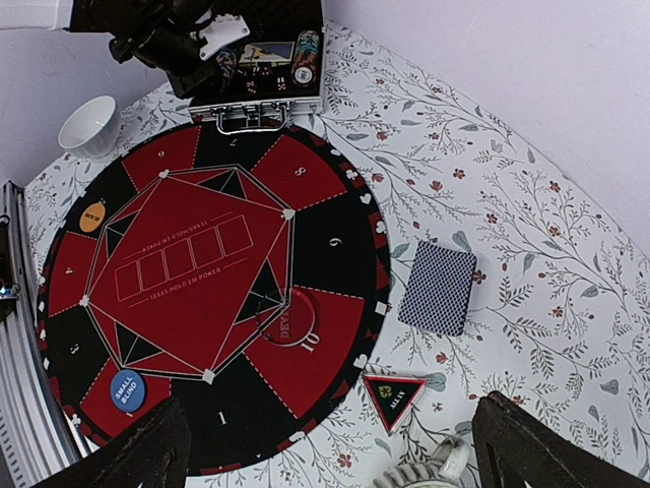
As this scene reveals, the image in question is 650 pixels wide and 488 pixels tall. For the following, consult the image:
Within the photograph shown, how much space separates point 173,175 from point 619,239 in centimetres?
63.2

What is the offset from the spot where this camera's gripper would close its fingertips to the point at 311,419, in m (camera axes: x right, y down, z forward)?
(-0.016, 0.115, 0.205)

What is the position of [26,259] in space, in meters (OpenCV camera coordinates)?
(-0.474, 0.028, 0.405)

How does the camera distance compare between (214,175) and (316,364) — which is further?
(214,175)

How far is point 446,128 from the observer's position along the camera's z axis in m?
0.458

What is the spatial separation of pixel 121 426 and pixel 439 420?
1.094ft

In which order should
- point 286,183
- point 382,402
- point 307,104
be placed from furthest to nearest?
point 307,104 → point 286,183 → point 382,402

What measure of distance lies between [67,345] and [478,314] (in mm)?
490

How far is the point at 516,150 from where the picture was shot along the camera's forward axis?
0.434m

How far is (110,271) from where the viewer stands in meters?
0.384

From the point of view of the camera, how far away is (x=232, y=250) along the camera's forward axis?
38.6 centimetres

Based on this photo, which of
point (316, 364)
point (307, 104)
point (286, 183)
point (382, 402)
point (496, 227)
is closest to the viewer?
point (382, 402)

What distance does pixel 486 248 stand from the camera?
369 mm

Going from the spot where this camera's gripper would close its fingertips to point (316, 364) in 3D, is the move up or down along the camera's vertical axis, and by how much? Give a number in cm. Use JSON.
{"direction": "down", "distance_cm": 6.7}

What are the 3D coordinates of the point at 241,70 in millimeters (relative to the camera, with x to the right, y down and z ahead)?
(-143, -286, 520)

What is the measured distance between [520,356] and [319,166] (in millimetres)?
328

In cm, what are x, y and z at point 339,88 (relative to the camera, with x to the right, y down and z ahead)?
(2.1, -24.0, 50.9)

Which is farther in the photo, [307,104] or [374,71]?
[374,71]

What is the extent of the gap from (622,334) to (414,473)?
0.310 meters

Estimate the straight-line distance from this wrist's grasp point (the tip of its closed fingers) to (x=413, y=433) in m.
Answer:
0.246

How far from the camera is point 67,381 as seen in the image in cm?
31.7

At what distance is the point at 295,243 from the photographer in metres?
0.385

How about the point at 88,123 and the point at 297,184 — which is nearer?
the point at 297,184

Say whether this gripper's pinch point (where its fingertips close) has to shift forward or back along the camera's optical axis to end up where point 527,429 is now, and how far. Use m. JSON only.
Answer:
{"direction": "back", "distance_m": 0.027}

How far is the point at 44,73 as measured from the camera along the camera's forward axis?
42.8cm

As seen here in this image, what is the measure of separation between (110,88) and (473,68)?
25.94 inches

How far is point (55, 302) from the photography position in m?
0.367
